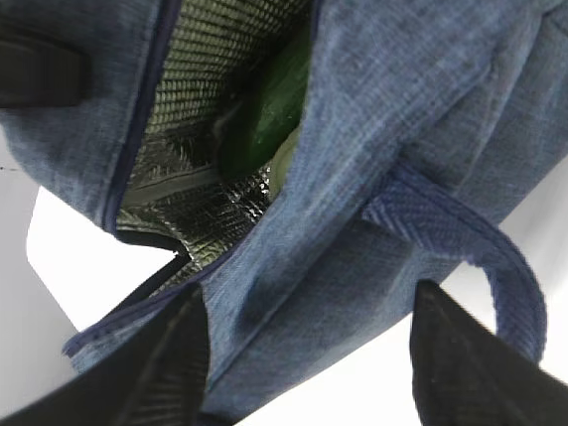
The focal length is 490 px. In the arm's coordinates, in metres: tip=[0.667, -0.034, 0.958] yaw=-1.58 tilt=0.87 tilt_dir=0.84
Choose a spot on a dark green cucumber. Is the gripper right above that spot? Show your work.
Dark green cucumber: at (273, 103)
Spot straight below the gripper: (523, 287)
Offset right in the image ≈ -0.090 m
Offset up in the image ≈ 0.094 m
Image right, in the arm's axes = (cos(yaw), sin(yaw)) = (cos(-1.58), sin(-1.58)) = (-0.009, -1.000)
Image up, in the arm's axes = (-sin(yaw), cos(yaw)) = (1.000, -0.009)
Move = offset right × image right + offset up × image up = -0.090 × (-0.009, -1.000) + 0.094 × (1.000, -0.009) = (0.095, 0.089) m
New position = tip + move = (0.667, -0.034) + (0.095, 0.089) = (0.762, 0.055) m
Length of the move = √(0.095² + 0.089²) = 0.130 m
Lined up (within 0.02 m)? 0.130 ≥ 0.02, so no
